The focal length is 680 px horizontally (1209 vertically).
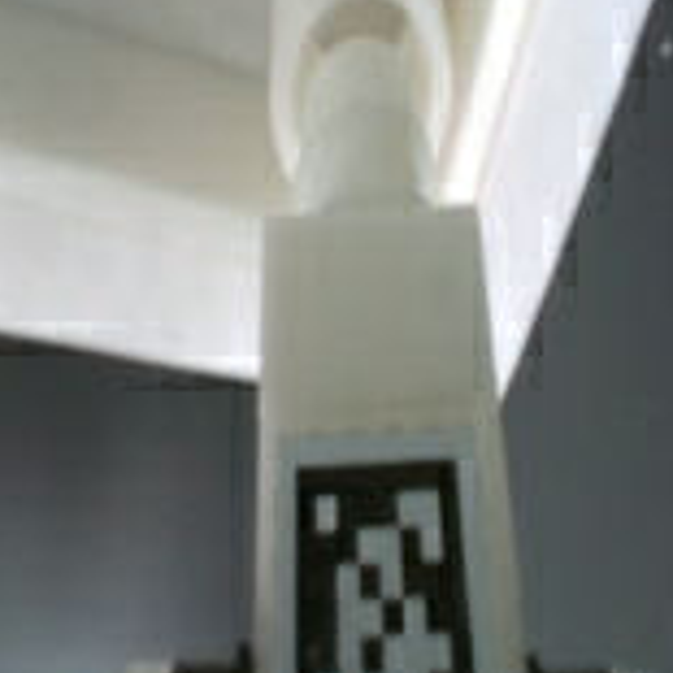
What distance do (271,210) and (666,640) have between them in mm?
222

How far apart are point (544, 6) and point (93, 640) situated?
0.21m

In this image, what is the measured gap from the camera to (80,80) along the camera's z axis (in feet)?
0.45

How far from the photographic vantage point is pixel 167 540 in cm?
23.1

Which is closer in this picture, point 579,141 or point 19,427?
point 579,141

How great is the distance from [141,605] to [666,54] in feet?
0.63

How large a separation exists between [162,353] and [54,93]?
3.6 centimetres

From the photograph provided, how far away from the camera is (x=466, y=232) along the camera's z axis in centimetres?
8.2

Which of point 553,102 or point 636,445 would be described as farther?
point 636,445

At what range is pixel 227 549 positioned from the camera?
9.25 inches

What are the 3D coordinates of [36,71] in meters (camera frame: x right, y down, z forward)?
(-0.059, -0.029, 0.136)

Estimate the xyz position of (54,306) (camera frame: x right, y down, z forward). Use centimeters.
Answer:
(-5.8, -0.3, 14.1)

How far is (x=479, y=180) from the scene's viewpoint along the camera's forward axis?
0.13 meters

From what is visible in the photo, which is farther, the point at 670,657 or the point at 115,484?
the point at 670,657

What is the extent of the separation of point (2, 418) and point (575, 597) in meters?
0.20

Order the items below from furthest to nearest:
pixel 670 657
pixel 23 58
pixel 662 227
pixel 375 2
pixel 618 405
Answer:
pixel 670 657 > pixel 618 405 > pixel 662 227 > pixel 23 58 > pixel 375 2

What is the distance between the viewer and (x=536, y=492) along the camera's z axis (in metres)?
0.23

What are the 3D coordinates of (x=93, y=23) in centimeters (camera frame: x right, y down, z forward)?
(-5.1, -3.7, 14.5)

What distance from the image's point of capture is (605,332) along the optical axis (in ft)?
0.65

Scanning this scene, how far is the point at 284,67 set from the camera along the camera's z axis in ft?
0.39

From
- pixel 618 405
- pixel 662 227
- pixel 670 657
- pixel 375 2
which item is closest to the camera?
pixel 375 2

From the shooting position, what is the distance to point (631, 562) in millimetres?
253

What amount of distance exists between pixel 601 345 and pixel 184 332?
0.405 ft
